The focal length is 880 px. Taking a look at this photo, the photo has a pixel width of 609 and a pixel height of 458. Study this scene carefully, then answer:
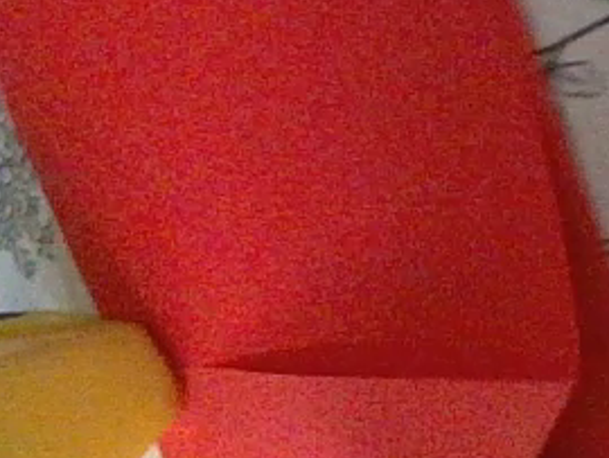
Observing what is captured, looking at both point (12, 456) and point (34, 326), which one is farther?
point (34, 326)

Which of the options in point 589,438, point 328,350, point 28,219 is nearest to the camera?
point 589,438

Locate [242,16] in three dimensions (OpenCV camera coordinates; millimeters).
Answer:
(-7, -23, 96)

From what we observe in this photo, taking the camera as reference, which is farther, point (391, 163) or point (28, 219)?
point (28, 219)

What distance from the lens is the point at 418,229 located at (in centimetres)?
8.9

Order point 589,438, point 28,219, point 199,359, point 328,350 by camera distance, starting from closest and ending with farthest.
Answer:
1. point 589,438
2. point 328,350
3. point 199,359
4. point 28,219

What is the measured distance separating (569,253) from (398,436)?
0.036m

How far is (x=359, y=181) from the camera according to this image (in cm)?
9.3

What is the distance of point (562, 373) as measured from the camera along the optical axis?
0.270 feet

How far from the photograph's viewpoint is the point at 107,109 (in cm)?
12.3

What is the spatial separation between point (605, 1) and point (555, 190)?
0.69 inches

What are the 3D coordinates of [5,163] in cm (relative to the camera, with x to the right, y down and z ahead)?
(-5.1, -1.2, 15.7)

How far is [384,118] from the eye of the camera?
8.7cm

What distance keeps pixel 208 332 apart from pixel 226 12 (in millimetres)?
48

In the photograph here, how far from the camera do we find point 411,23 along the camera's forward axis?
80mm

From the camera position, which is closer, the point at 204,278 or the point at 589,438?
the point at 589,438

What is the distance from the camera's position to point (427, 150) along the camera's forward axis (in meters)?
0.084

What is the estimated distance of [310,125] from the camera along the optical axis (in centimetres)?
9.5

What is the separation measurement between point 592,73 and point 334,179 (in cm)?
3.4

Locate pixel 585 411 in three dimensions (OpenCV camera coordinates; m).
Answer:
(0.027, 0.017, 0.083)

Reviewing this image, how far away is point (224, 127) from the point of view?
0.346ft

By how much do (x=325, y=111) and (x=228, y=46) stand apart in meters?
0.015

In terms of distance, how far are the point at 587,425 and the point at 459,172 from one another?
0.089ft
